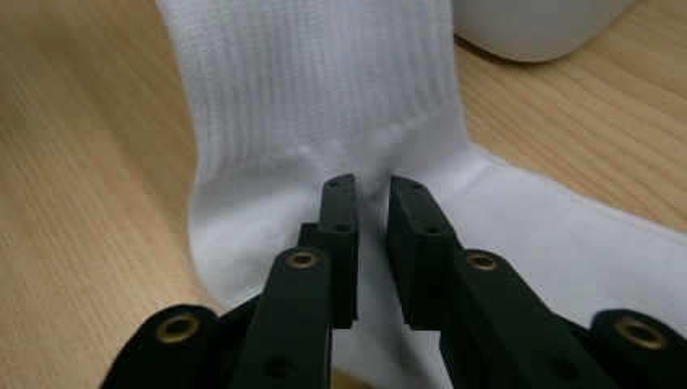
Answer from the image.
From where the picture was taken, point (243,292) is about 9.1 cm away.
From where the picture was taken, point (122,75) is about 15.0 cm away.
From where the picture was taken, point (114,192) is about 12.4 cm away.
From where the picture was taken, point (491,18) is about 13.2 cm away.
From where the picture was taken, point (88,295) is about 10.7 cm away.
From where the picture was taken, point (93,286) is about 10.9 cm away.
Along the camera's viewing axis, point (46,34) is 16.3 cm out.
